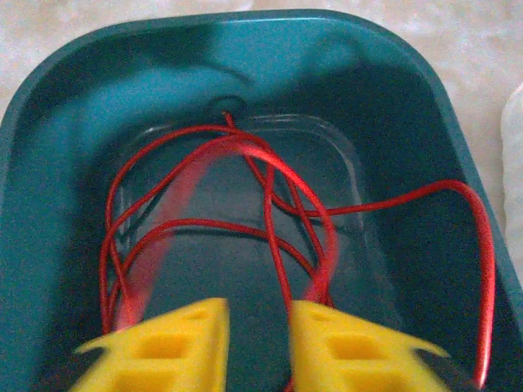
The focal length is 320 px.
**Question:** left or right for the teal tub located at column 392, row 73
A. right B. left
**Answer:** A

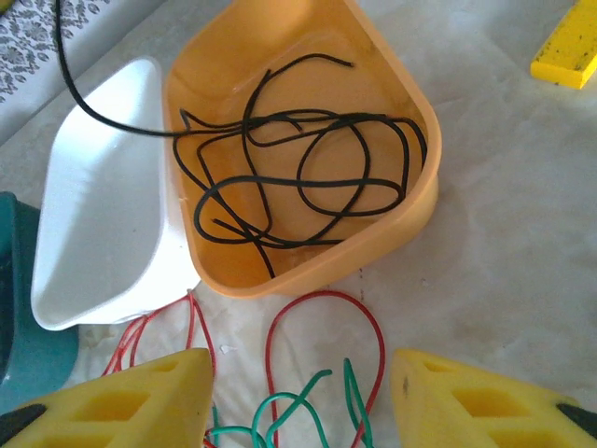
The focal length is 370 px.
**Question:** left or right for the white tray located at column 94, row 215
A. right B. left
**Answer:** B

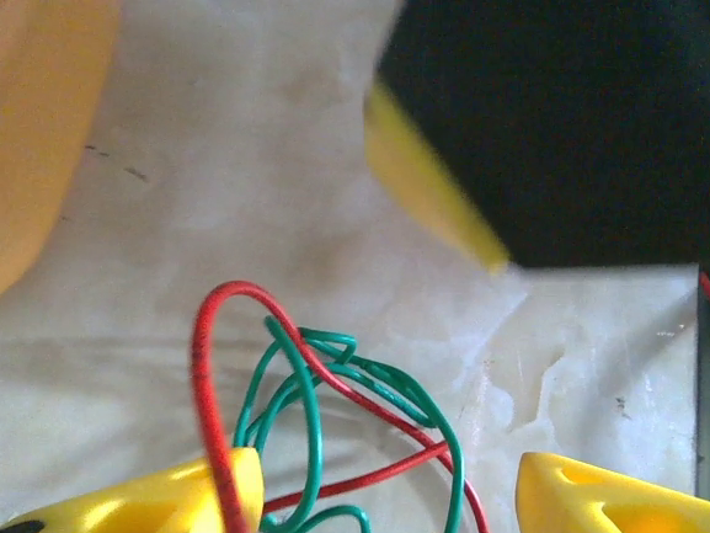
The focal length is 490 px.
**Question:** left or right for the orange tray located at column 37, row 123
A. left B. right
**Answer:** A

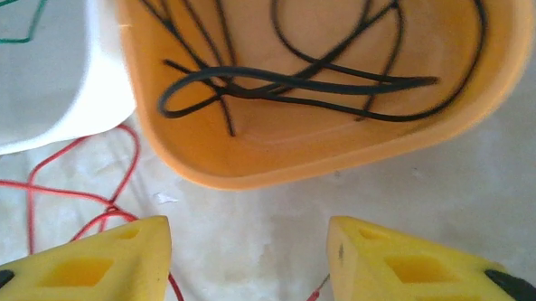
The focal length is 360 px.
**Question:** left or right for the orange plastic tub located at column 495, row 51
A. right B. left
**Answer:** A

